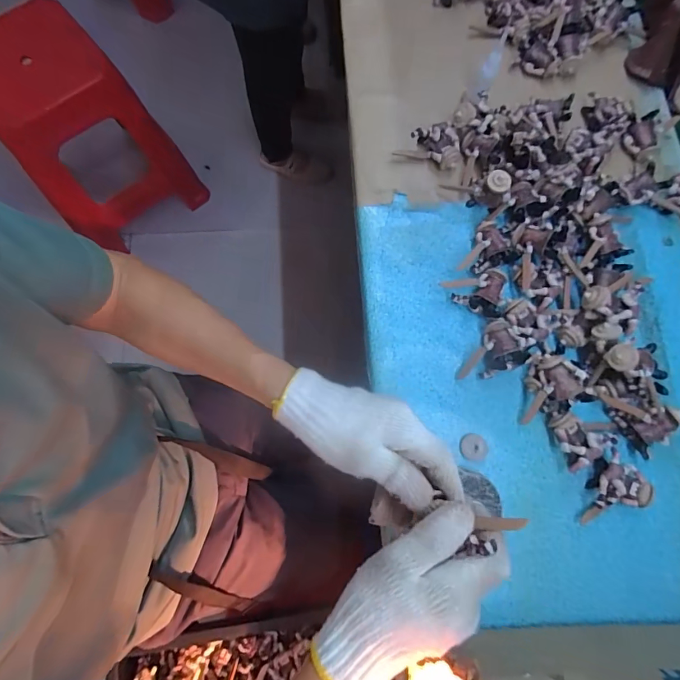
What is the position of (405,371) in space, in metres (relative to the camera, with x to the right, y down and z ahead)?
(0.076, 0.036, 0.472)

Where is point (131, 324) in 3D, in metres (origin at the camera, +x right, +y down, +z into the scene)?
(-0.198, -0.015, 0.385)

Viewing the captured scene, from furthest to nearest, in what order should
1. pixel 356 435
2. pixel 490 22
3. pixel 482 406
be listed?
pixel 490 22 → pixel 482 406 → pixel 356 435

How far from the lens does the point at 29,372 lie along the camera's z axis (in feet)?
0.897

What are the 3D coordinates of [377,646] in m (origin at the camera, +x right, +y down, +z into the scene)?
(0.025, 0.202, 0.267)

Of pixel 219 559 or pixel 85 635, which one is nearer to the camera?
pixel 85 635

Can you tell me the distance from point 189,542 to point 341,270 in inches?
41.10

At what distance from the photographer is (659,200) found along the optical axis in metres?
0.504

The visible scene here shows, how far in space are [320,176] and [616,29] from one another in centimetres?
84.8

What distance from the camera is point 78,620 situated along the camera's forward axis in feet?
1.058

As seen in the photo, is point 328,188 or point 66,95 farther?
point 328,188

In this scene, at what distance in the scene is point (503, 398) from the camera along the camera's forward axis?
0.464m

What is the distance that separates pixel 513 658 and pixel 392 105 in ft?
2.011

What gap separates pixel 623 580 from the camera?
419mm

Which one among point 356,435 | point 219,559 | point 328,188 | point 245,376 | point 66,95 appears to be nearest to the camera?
point 356,435

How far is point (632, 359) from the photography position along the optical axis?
406mm

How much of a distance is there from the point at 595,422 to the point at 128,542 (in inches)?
20.14

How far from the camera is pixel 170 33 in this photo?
1321 millimetres

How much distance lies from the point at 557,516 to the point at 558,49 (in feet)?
1.986

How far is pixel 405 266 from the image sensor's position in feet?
1.640

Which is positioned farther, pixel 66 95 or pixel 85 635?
pixel 66 95

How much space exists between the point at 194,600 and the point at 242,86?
1.290m

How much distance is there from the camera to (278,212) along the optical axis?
1.385m
